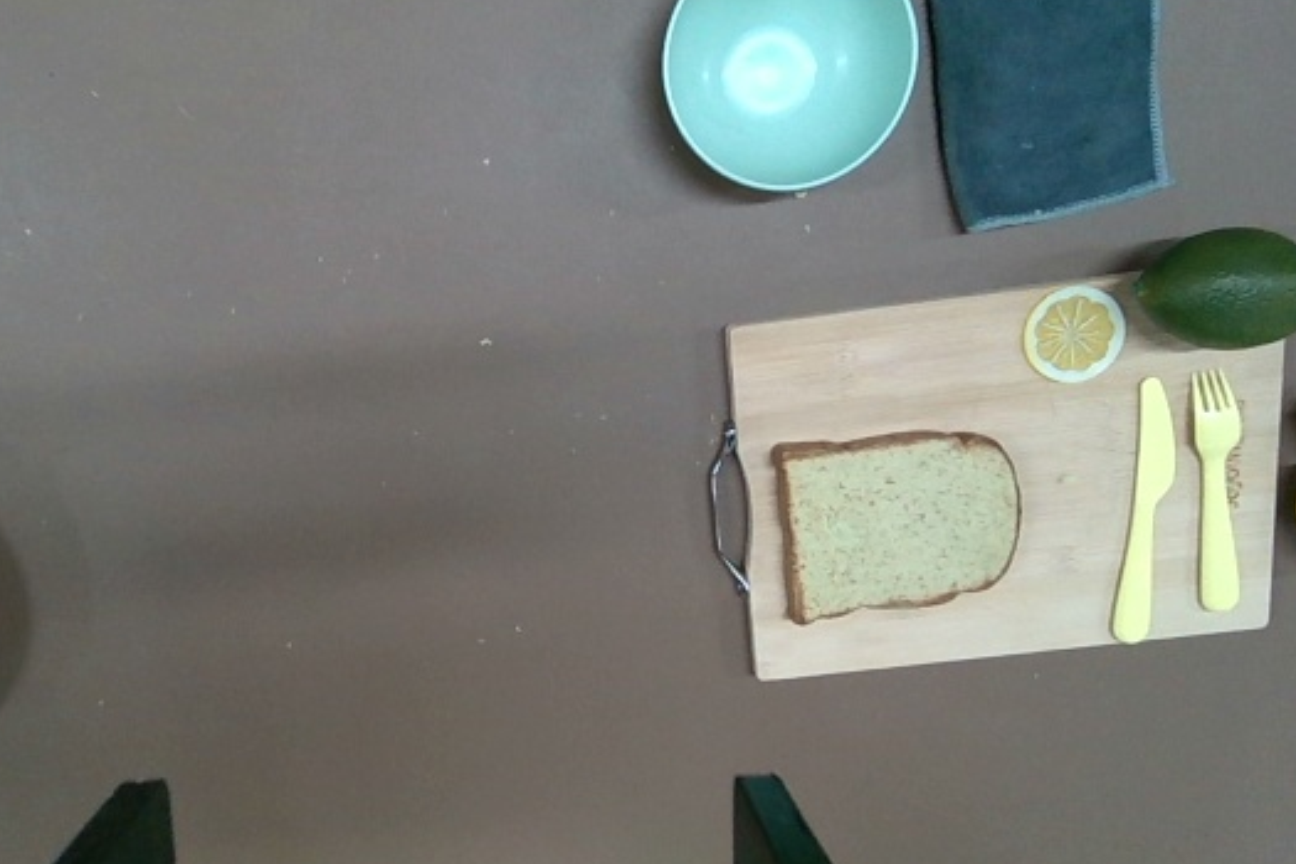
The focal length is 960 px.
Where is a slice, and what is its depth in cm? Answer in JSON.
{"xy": [894, 517], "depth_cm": 58.9}
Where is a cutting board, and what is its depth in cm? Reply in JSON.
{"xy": [926, 366], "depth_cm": 58.2}
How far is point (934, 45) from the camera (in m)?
0.547
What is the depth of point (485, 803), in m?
0.673
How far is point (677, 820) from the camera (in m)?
0.671
